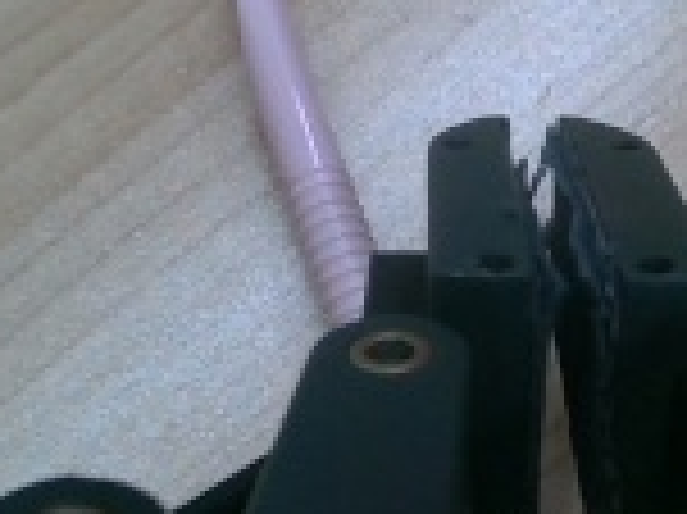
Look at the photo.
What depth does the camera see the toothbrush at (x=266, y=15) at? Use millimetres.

130

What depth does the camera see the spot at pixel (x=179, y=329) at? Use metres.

0.120

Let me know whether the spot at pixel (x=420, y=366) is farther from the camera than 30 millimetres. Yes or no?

Yes.

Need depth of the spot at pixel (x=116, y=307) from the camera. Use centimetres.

12.0

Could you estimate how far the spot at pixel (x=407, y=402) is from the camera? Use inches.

2.7

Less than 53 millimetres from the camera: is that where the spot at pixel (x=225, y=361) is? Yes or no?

No.

